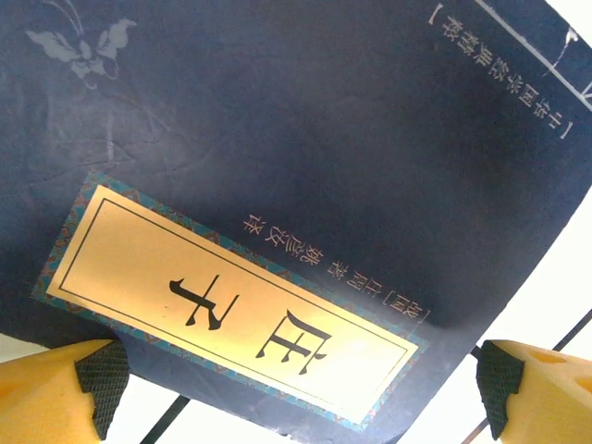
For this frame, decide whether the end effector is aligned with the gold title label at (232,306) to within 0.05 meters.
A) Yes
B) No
A
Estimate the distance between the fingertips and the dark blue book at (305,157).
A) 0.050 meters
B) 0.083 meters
A
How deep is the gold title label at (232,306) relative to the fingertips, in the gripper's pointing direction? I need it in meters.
0.006 meters
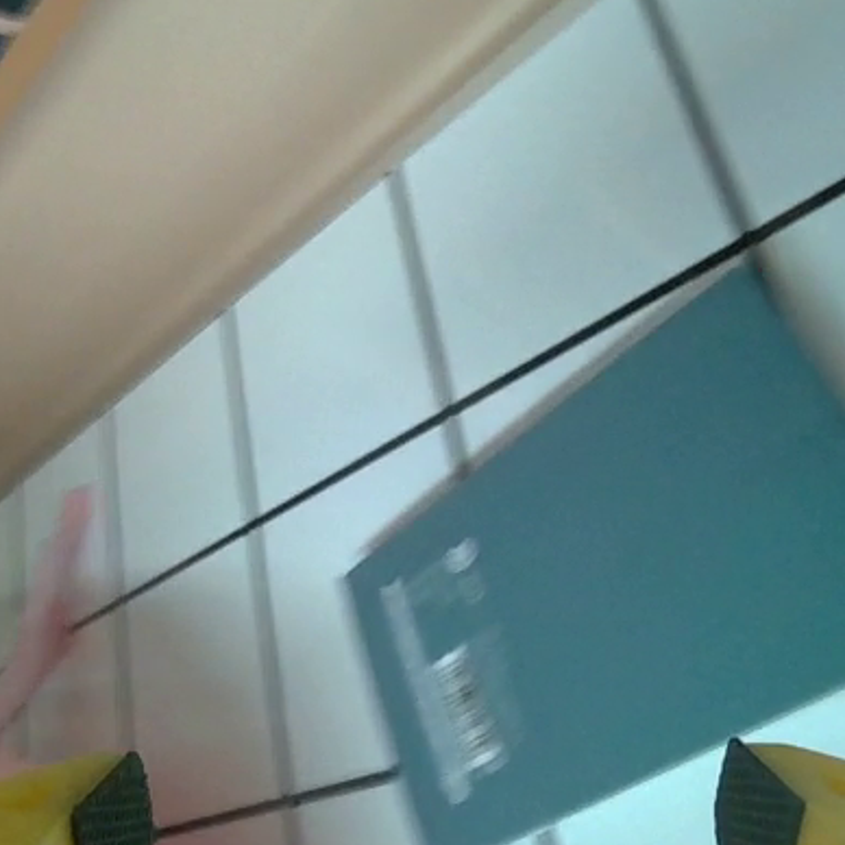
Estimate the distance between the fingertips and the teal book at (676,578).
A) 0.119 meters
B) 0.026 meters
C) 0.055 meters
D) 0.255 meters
A
